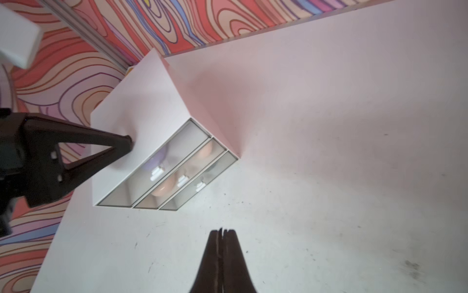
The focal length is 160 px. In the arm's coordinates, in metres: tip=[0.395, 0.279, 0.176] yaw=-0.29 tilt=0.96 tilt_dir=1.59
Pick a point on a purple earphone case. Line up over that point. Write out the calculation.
Purple earphone case: at (155, 162)
Where the gripper would land: (274, 233)
Offset right in the image ≈ -0.120 m
Offset up in the image ≈ 0.076 m
Image right, in the arm's axes = (cos(yaw), sin(yaw)) = (cos(-0.29), sin(-0.29)) = (0.958, -0.286)
Image up, in the arm's axes = (-sin(yaw), cos(yaw)) = (0.286, 0.958)
Move = offset right · image right + offset up · image up = -0.120 · (0.958, -0.286) + 0.076 · (0.286, 0.958) = (-0.093, 0.107) m
Target = tip + move = (0.395, 0.279) + (-0.093, 0.107) = (0.302, 0.386) m
Distance to move = √((-0.093)² + 0.107²) = 0.142 m
Lined up already (within 0.02 m)? 0.142 ≥ 0.02, so no
